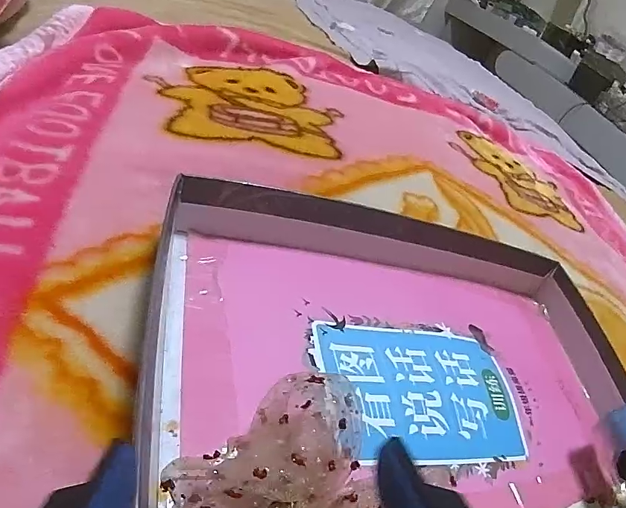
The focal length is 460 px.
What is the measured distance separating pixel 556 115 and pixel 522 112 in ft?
3.741

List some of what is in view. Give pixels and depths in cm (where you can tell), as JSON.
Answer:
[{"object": "shallow grey tray", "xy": [173, 249]}, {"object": "sheer bow", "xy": [292, 503], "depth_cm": 12.9}, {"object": "pink book", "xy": [255, 294], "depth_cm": 24.2}]

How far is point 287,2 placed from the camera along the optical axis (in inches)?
45.09

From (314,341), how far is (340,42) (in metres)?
0.796

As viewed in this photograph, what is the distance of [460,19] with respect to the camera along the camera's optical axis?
8.269ft

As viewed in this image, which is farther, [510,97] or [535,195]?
[510,97]

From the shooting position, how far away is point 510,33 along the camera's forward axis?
217.0cm

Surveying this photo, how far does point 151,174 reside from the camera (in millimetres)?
299

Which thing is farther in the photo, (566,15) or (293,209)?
(566,15)

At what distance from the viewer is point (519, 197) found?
53.3cm

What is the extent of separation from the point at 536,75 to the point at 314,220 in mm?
2264

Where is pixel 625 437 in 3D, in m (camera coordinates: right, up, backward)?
(0.187, -0.094, -0.207)

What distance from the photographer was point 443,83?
798mm

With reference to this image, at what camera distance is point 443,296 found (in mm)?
303

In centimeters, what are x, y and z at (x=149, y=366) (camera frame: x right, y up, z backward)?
(-5.8, -3.9, -15.2)

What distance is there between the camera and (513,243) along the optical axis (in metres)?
0.425

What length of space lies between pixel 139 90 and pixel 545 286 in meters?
0.399

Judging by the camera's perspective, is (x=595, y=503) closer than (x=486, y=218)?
Yes
